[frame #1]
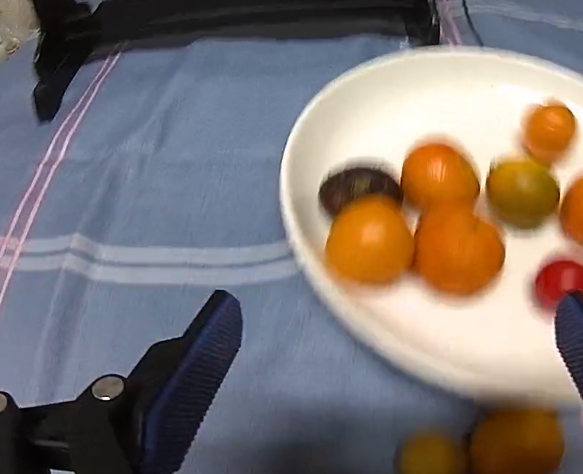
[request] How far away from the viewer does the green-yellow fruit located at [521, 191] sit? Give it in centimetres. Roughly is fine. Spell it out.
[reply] twenty centimetres
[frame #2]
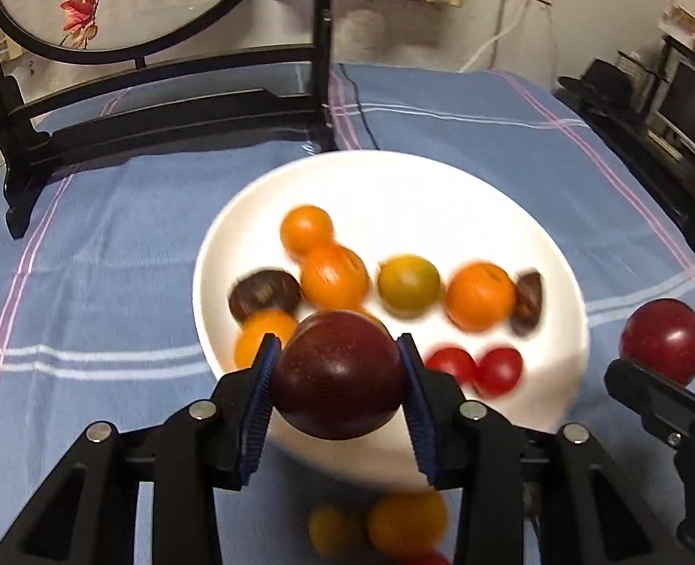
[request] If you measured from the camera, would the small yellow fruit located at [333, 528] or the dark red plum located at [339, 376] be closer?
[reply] the dark red plum
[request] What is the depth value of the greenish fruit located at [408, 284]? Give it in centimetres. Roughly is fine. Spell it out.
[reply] twenty centimetres
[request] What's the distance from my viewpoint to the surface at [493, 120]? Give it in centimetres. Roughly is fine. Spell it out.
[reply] forty-two centimetres
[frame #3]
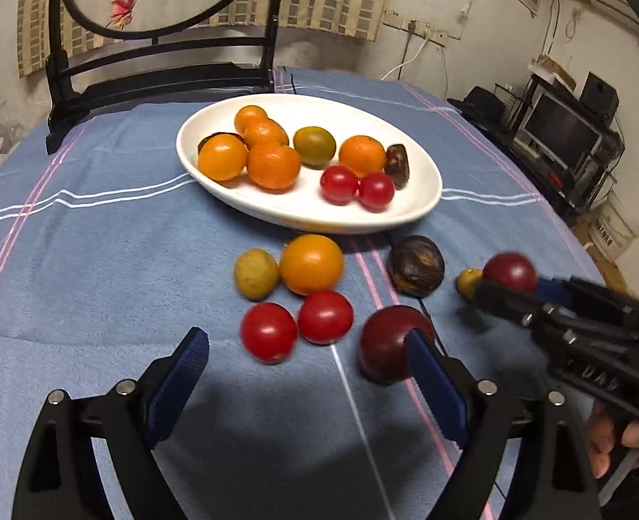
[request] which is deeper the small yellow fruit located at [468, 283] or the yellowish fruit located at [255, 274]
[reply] the small yellow fruit
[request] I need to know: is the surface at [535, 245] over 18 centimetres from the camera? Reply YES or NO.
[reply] YES
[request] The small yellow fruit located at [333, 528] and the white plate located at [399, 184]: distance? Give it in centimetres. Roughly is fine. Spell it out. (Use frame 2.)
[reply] twenty-five centimetres
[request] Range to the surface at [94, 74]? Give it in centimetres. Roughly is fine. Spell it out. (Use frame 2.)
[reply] seventy centimetres
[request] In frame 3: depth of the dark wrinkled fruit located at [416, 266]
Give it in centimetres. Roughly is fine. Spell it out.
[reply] seventeen centimetres
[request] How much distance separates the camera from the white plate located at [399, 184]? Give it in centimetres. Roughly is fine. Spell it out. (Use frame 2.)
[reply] twenty-eight centimetres
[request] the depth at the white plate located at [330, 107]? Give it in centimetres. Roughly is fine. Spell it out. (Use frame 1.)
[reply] twenty-six centimetres
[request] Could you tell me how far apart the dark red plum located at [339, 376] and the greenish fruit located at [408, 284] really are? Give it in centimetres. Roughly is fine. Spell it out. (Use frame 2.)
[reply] twelve centimetres
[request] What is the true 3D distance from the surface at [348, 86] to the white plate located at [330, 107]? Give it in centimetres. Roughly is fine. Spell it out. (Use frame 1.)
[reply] two centimetres
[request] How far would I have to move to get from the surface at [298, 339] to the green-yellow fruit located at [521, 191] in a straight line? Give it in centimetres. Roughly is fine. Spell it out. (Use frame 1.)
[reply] thirteen centimetres
